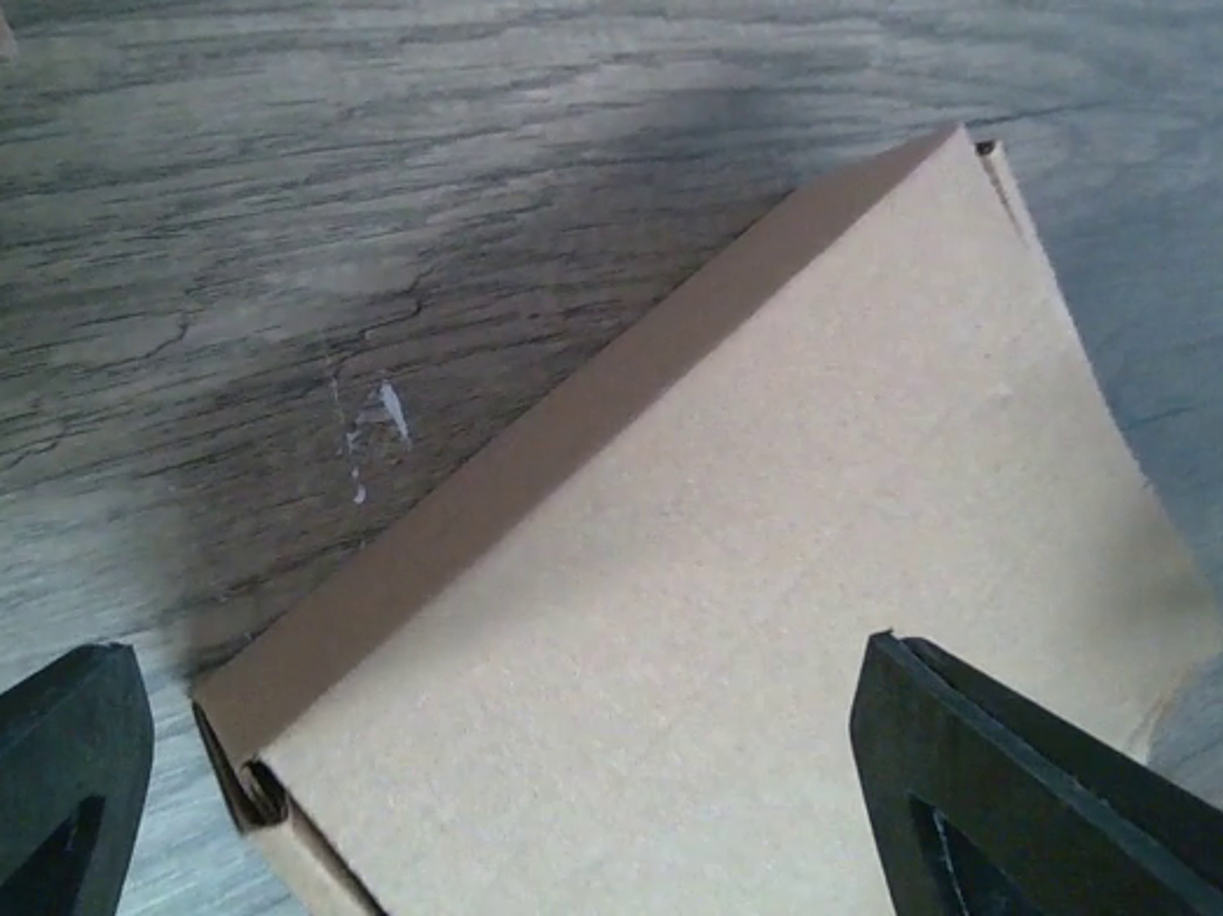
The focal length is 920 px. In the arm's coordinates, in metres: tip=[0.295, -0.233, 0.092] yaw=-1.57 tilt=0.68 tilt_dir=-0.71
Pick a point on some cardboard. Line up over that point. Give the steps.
Cardboard: pixel (568, 694)
Where the gripper would land: (385, 630)
Offset right in the picture ≈ 0.027 m
Offset up in the picture ≈ -0.011 m
Picture right, in the arm's axes = (cos(yaw), sin(yaw)) = (cos(-1.57), sin(-1.57)) = (0.001, -1.000)
Picture up, in the arm's axes = (-sin(yaw), cos(yaw)) = (1.000, 0.001)
Move = offset right × picture right + offset up × picture up = 0.027 × (0.001, -1.000) + (-0.011) × (1.000, 0.001) = (-0.011, -0.027) m
Goal = tip + move = (0.295, -0.233) + (-0.011, -0.027) = (0.284, -0.260) m
Length of the move = √((-0.011)² + (-0.027)²) = 0.029 m
Lined up already (within 0.02 m)? 0.029 ≥ 0.02, so no
